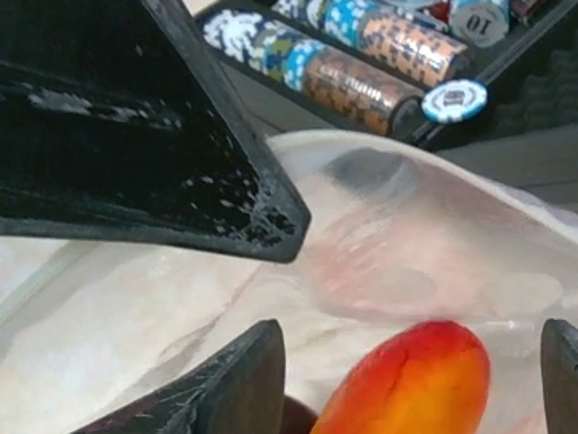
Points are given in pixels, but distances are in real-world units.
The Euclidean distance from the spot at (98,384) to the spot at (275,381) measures 11 inches.
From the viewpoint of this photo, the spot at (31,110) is 5 inches away.
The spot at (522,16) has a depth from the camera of 18 inches.
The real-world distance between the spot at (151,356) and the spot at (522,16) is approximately 13 inches.
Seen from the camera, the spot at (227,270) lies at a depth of 17 inches.
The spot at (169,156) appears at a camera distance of 5 inches.
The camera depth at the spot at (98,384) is 16 inches.
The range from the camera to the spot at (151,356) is 16 inches.
